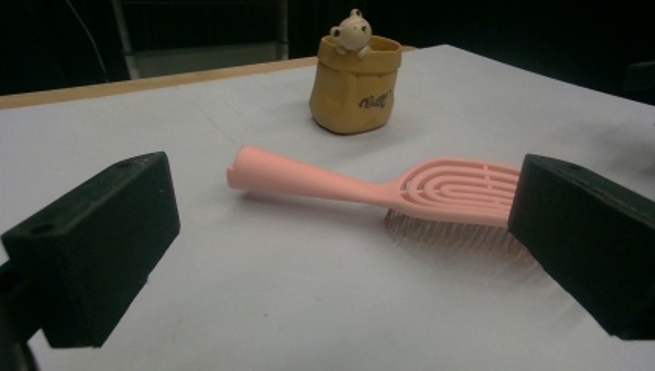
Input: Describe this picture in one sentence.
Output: A pink hairbrush lies bristles-down on a white tabletop between two dark gripper fingers, with a small yellow-brown sack-shaped pot with a pale animal figure on its rim behind it.
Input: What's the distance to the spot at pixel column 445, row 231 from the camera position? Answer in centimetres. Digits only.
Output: 21.1
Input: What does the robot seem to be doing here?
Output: It seems to be reaching toward the brush, perhaps to pick it up.
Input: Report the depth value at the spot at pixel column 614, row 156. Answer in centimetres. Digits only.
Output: 33.7
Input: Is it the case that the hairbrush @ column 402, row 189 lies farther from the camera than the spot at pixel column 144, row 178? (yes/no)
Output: Yes.
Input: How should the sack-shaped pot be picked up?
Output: Gently by its body, avoiding the little figure.
